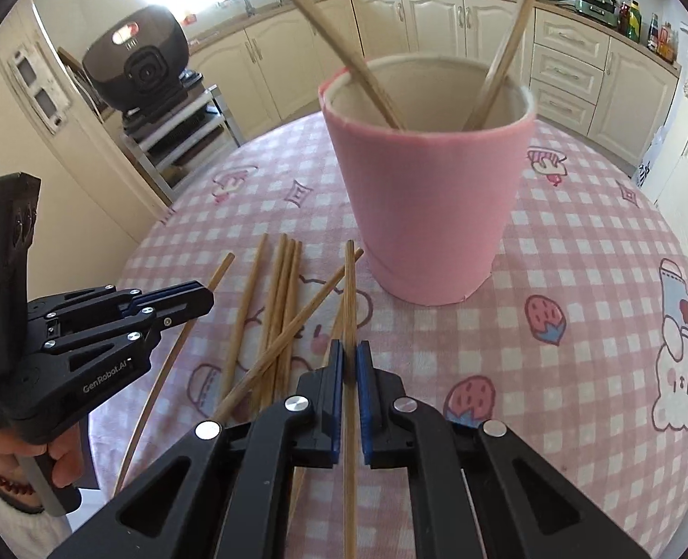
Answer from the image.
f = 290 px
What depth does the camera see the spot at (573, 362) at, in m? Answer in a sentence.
The camera is separated from the spot at (573, 362) by 0.117 metres.
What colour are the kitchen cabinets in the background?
The kitchen cabinets are cream.
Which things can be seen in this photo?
There are thin wooden sticks, a pink cup, a checked tablecloth, black grippers, part of a hand, kitchen cabinets and some bottles.
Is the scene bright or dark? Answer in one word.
Bright
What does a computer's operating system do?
It manages the computer's hardware and lets other programs run on it.
